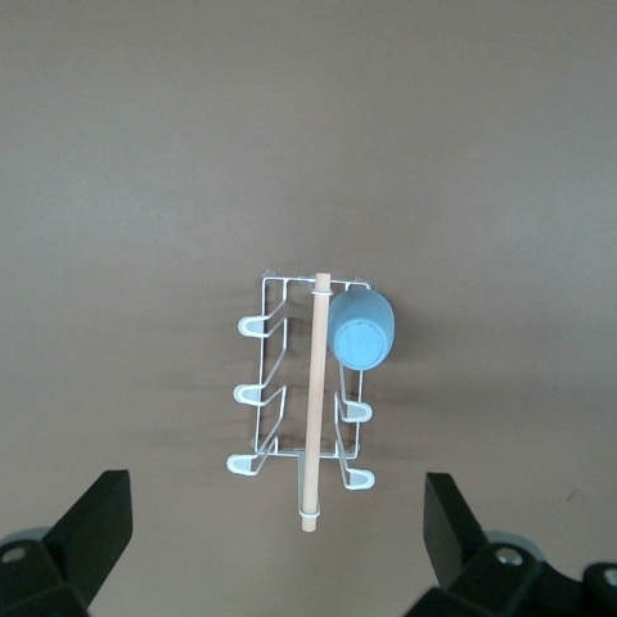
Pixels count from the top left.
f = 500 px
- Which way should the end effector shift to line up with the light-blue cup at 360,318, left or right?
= right
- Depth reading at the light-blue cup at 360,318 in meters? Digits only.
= 0.480
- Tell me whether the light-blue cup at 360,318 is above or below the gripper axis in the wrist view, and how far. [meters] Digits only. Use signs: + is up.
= 0.030
